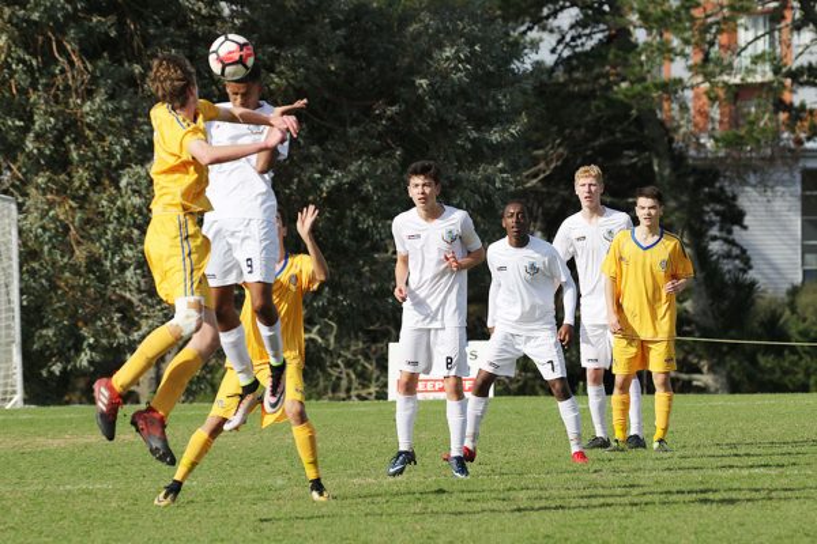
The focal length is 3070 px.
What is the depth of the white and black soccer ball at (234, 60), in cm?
1810.9
